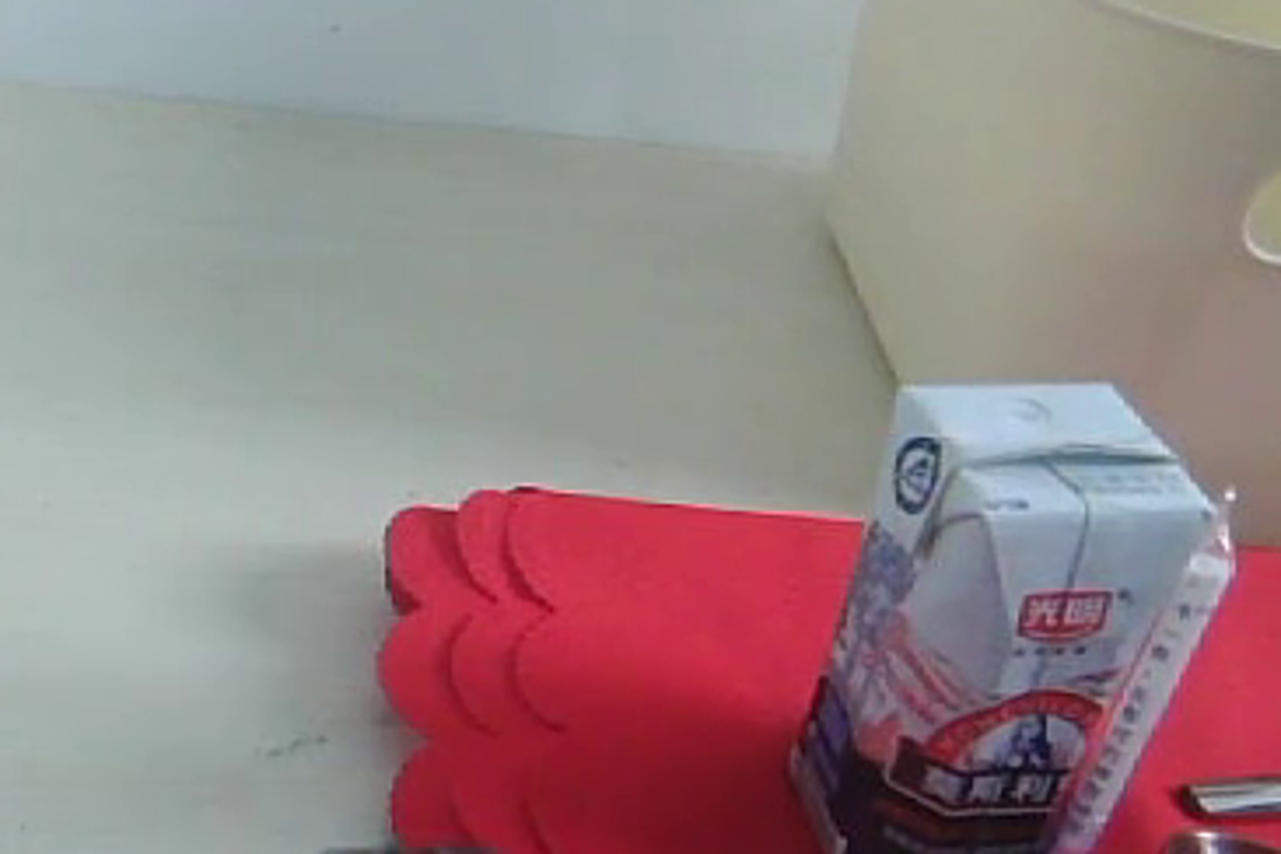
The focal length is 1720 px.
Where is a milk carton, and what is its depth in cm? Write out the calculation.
Position in the image: (1037, 526)
Opposite edges: (848, 607), (1116, 686)
Span in pixels = √((1116 − 848)² + (686 − 607)²) = 279 px
True span ≈ 5.1 cm
Distance from the camera = focal length × true span ÷ span in pixels = 1720 × 5.1 ÷ 279 = 31.4 cm
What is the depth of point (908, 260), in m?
0.533
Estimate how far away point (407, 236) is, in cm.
60.0
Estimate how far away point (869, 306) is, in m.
0.569
